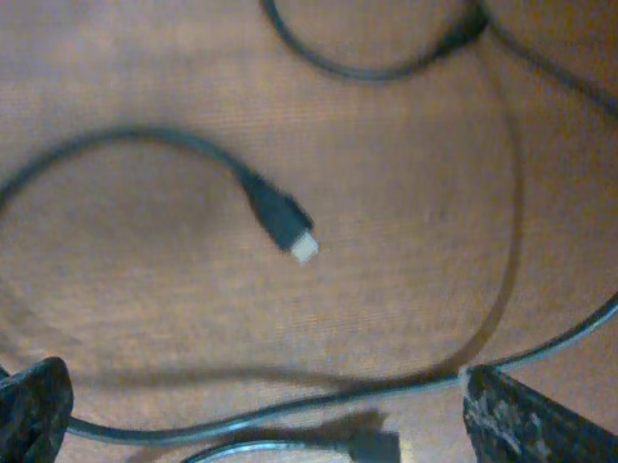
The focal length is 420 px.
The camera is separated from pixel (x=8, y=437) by 68 millimetres.
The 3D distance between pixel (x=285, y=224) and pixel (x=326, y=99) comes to 86 millimetres.
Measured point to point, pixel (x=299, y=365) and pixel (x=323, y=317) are 27 millimetres apart.
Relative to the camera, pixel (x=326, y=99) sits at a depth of 245 millimetres.
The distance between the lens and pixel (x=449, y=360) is 222 millimetres.
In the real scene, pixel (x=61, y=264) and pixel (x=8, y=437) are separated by 138 millimetres, point to point.
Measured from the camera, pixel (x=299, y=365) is 203 millimetres away.
